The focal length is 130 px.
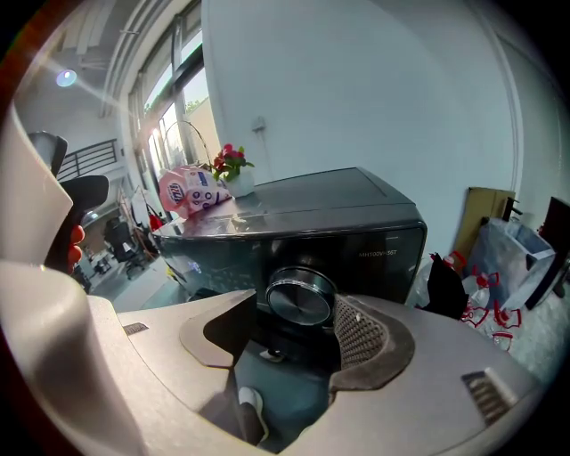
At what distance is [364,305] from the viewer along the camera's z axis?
6.8cm

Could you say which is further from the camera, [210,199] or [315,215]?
[210,199]

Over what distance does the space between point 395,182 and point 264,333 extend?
0.929 metres

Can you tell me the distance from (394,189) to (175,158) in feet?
8.617

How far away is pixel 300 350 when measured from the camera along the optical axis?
0.540 ft

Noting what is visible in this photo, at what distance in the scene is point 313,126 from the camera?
2.206ft

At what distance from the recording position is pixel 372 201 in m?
0.128

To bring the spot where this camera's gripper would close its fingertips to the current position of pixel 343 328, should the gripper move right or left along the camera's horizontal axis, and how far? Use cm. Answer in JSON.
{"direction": "right", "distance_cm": 4.3}

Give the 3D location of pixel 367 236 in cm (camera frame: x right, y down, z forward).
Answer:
(5.2, 0.7, 8.4)

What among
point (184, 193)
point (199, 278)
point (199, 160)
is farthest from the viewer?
point (199, 160)

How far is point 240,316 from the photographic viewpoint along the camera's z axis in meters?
0.072

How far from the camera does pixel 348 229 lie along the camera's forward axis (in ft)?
0.288

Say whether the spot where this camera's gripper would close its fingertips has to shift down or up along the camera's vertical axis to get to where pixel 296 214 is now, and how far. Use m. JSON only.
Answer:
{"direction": "up", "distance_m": 0.066}

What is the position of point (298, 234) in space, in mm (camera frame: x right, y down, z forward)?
(6, 6, 100)

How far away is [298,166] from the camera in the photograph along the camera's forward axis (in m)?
0.818

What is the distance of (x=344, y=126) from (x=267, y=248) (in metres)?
0.834

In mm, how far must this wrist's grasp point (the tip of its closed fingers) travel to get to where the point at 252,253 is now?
42

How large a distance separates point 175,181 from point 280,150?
67.2 cm

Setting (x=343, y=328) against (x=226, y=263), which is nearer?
(x=343, y=328)

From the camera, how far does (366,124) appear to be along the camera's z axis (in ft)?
1.876

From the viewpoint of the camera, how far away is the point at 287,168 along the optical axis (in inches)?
33.52

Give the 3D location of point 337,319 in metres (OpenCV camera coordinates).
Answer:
(0.034, 0.068, 0.084)

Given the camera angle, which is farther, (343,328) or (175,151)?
(175,151)

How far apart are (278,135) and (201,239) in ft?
2.812

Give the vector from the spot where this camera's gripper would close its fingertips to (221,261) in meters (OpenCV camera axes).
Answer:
(-0.073, -0.012, 0.037)

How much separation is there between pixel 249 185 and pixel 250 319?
1.227 feet

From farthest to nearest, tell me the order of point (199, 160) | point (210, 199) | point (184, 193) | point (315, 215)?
1. point (199, 160)
2. point (210, 199)
3. point (184, 193)
4. point (315, 215)
